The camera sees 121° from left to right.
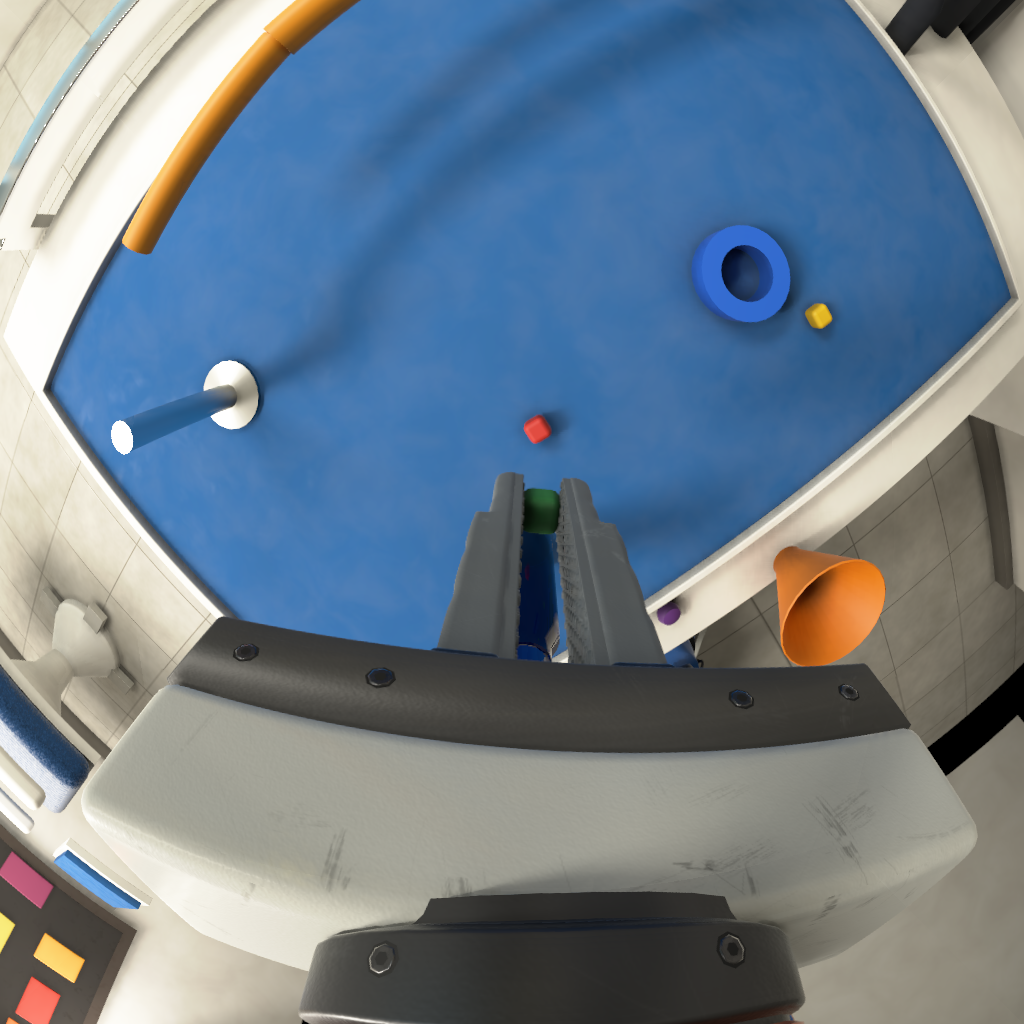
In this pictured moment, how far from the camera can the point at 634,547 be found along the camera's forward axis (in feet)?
1.24

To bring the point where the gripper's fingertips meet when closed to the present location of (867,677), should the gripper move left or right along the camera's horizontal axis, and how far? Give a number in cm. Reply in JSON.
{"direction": "right", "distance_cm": 5.8}

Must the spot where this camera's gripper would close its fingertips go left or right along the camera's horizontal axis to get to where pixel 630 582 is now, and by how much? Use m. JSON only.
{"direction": "right", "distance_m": 0.019}

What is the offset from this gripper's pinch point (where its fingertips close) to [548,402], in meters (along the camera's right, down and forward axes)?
(0.014, -0.073, 0.129)

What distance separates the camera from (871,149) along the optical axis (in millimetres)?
235

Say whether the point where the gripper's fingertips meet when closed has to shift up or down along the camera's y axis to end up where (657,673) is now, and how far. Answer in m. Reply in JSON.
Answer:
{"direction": "down", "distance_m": 0.032}

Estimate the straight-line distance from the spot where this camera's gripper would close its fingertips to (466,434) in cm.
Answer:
15.6

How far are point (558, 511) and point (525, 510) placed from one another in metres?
0.01

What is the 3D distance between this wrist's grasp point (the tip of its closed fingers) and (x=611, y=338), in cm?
16.9

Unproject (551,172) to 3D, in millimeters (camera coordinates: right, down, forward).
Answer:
(27, -229, 272)

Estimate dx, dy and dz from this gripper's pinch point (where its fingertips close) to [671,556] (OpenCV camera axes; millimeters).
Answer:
(118, 41, 173)

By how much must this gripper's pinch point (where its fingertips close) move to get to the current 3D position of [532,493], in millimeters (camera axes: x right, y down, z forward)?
(-4, -3, -12)

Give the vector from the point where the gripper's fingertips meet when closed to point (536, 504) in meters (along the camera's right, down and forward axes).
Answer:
(-0.002, 0.001, -0.017)

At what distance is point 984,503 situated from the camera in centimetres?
125.7

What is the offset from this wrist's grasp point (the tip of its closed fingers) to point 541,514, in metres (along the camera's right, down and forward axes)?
(0.000, 0.005, -0.016)

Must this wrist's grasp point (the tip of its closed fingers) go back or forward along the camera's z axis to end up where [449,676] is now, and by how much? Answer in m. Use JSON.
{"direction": "back", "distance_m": 0.135}

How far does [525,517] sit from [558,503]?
0.01 meters

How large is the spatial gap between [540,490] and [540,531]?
0.056 feet

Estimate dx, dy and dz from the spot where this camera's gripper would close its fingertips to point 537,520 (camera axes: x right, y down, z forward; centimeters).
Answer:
(-0.2, 0.8, -1.5)

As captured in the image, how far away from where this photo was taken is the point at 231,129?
25.2cm
